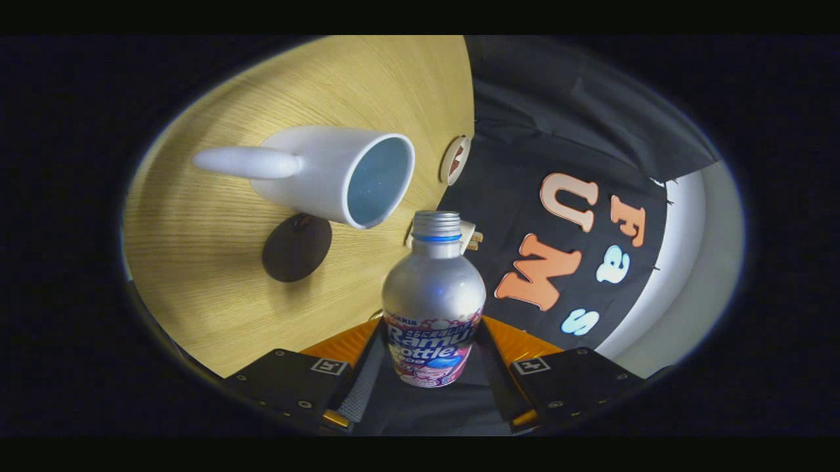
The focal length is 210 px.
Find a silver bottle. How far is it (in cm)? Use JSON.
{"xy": [434, 295], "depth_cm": 10.5}
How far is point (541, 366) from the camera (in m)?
0.065
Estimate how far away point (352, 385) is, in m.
0.062
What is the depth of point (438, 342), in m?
0.110
